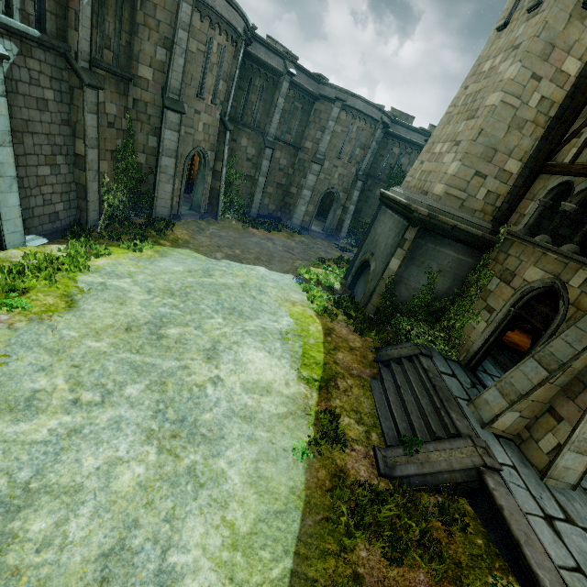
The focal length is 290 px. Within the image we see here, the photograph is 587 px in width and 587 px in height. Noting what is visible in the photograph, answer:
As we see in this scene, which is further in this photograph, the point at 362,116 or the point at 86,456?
the point at 362,116

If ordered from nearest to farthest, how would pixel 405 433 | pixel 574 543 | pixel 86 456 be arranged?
pixel 86 456
pixel 574 543
pixel 405 433

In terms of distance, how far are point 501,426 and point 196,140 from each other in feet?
57.1

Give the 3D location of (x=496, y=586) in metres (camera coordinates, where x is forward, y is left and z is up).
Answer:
(4.81, -3.33, -4.80)

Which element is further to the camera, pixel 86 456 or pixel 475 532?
pixel 475 532

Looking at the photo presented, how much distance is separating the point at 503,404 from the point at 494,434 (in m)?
0.81

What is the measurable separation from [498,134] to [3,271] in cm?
1449

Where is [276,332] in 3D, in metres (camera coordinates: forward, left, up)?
(9.30, 0.54, -1.23)

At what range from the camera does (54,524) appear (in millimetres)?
4027

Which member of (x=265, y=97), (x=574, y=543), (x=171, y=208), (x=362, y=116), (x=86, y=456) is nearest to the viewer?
(x=86, y=456)

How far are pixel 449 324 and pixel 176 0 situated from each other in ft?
55.7

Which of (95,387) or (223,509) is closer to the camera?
(223,509)

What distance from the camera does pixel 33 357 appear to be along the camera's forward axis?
569 centimetres

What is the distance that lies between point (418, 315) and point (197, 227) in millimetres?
12485

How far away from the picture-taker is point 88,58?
32.0 feet

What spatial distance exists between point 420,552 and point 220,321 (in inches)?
269

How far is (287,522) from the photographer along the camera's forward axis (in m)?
5.05

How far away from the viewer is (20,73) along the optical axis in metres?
8.08

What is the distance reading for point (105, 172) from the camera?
11.4m

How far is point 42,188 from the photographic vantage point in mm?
9672

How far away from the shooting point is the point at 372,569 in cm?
487

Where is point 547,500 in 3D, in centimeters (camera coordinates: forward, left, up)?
(594, -513, -419)

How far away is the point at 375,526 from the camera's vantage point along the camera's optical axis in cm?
544
